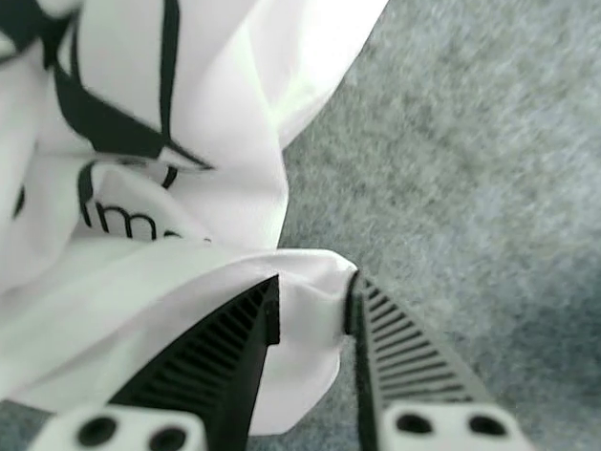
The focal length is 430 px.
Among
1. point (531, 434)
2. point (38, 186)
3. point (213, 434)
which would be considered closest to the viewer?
point (213, 434)

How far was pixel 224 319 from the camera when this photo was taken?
10.9cm

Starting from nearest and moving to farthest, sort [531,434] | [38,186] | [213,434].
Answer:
[213,434]
[38,186]
[531,434]

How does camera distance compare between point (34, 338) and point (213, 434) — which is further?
point (34, 338)

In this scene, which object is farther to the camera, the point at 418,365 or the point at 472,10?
the point at 472,10

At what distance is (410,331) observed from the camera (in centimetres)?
10.0

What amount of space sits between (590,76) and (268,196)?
0.112 m

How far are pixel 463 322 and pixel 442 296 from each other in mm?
11

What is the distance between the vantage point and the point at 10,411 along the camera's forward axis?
143mm

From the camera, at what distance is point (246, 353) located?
0.328ft

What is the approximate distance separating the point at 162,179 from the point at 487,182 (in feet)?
0.337

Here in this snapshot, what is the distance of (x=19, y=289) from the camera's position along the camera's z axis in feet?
0.388

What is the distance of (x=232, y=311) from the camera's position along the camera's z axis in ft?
0.372

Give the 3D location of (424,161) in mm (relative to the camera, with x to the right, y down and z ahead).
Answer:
(41, -21, 141)

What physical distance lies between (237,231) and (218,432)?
0.222 feet

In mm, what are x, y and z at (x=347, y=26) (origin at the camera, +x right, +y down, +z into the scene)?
(15, -62, 135)

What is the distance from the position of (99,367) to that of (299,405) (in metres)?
0.060

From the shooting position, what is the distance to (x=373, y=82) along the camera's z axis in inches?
5.62

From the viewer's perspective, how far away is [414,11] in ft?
0.470

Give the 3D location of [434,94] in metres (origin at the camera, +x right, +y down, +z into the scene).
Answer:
(0.044, -0.043, 0.142)

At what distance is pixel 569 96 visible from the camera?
0.141 metres

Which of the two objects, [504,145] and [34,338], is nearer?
[34,338]

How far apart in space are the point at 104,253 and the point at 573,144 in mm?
148
